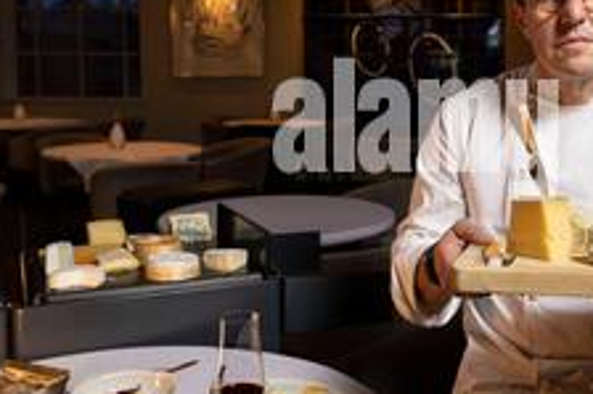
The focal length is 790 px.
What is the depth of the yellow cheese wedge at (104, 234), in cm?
211.9
